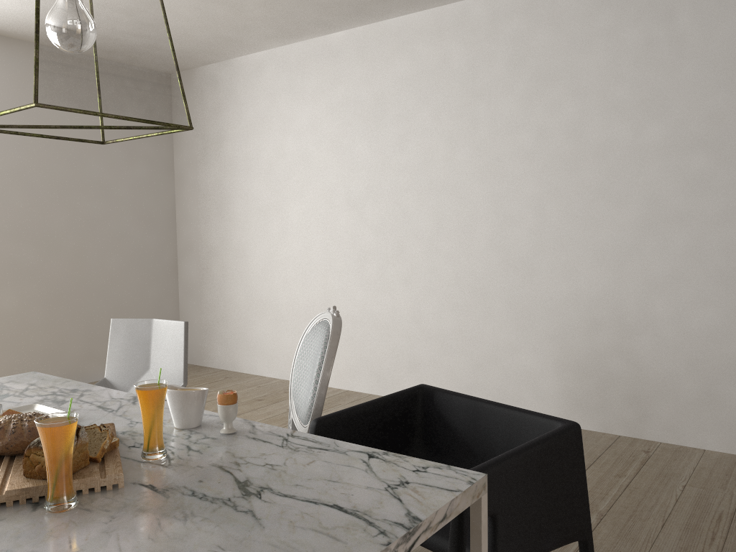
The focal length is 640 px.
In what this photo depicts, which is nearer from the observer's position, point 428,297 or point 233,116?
point 428,297

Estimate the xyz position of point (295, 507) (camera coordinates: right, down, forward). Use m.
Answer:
(-0.13, 0.41, 1.12)

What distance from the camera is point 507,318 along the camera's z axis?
3.60m

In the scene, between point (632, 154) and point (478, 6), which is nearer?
point (632, 154)

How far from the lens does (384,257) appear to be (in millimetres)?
4063

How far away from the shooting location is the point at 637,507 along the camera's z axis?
7.98 feet

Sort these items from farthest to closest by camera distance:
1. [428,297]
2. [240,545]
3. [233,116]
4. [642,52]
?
[233,116] → [428,297] → [642,52] → [240,545]

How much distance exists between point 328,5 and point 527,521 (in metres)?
3.14

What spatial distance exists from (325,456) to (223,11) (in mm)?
3167

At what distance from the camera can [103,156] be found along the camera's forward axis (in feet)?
15.5

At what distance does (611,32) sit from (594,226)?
0.96m

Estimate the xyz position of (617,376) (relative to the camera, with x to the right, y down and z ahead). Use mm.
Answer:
(1277, 514, 3269)

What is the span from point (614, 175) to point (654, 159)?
194 millimetres

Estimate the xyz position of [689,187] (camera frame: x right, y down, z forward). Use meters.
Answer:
(1.52, -0.42, 3.02)

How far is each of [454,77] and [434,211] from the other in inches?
30.7

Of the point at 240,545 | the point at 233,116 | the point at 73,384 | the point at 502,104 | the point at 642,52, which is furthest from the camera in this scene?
the point at 233,116

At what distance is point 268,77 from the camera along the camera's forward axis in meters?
4.55

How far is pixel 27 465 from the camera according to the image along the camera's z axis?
3.92 feet

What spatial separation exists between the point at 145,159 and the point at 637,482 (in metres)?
4.12

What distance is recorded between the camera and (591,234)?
10.8ft

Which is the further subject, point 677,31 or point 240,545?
point 677,31

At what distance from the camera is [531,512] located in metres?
1.44

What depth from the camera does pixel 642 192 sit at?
3.14 meters
